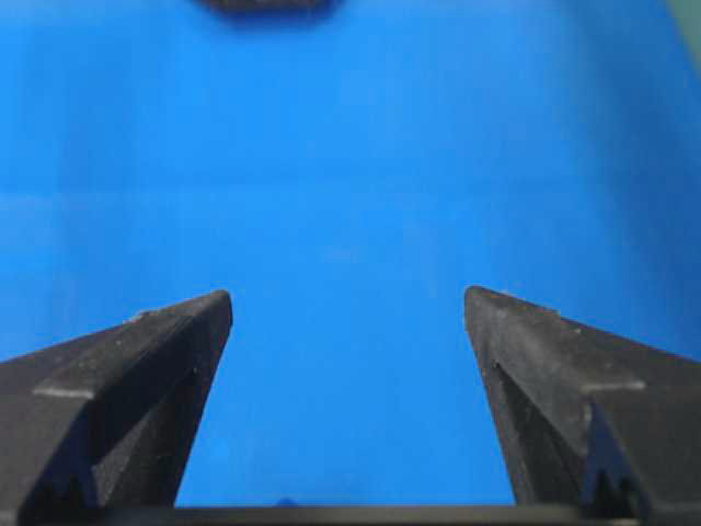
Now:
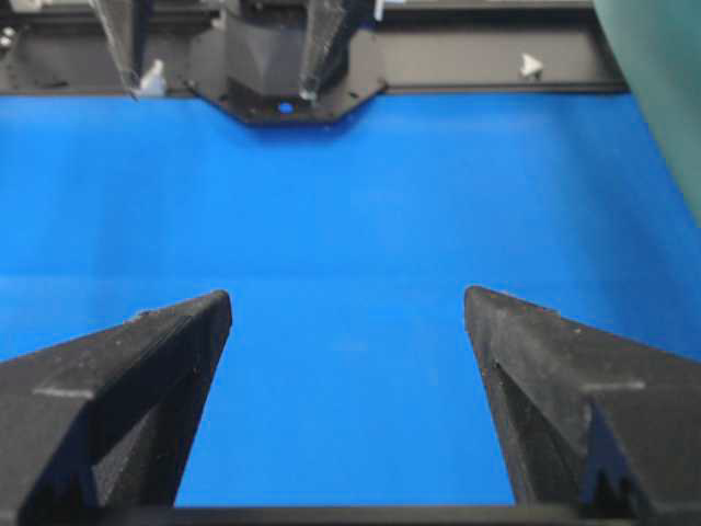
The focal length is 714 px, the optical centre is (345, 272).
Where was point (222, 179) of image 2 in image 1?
[197, 75]
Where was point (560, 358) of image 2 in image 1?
on the gripper
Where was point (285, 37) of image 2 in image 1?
out of view
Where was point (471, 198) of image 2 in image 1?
[470, 90]
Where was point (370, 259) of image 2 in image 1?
[361, 160]
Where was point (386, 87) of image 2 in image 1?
out of view
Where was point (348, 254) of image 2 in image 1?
[337, 156]
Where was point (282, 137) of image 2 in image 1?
[260, 26]
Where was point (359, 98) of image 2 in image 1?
out of view
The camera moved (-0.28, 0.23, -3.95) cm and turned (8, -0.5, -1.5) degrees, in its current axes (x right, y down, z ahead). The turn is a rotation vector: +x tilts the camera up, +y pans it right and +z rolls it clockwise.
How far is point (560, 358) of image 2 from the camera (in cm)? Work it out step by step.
Same point in image 1: it moves with the camera, so can't triangulate
Depth by eye: about 10.3 cm
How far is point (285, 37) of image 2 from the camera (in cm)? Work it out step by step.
Same point in image 1: out of view, so can't triangulate
Depth by eye: about 63.0 cm
